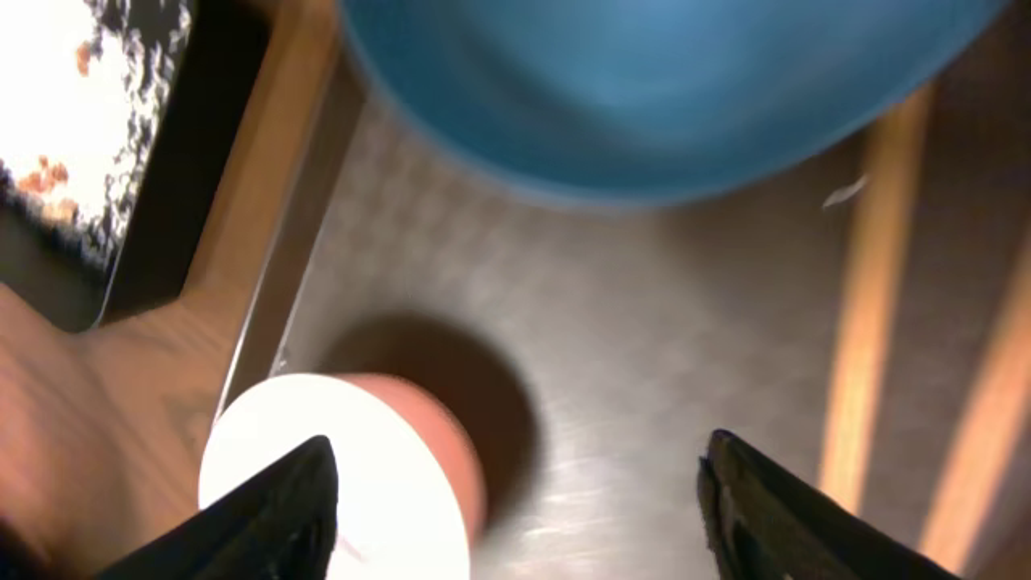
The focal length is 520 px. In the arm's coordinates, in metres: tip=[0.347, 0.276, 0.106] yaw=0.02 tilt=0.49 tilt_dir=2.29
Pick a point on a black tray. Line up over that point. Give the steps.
Black tray: at (84, 297)
Spot straight below the gripper: (607, 360)
Offset right in the picture ≈ -0.265 m
Offset up in the picture ≈ 0.018 m
Picture right, in the arm's axes = (cos(yaw), sin(yaw)) = (cos(0.02), sin(0.02)) = (1.000, 0.020)
Picture up, in the arm's axes = (-sin(yaw), cos(yaw)) = (-0.020, 1.000)
Move = offset right · picture right + offset up · picture up = -0.265 · (1.000, 0.020) + 0.018 · (-0.020, 1.000) = (-0.265, 0.013) m
Goal = tip + move = (0.347, 0.276) + (-0.265, 0.013) = (0.082, 0.289) m
Distance to move = √((-0.265)² + 0.013²) = 0.265 m
Lined up already (within 0.02 m)? 0.265 ≥ 0.02, so no
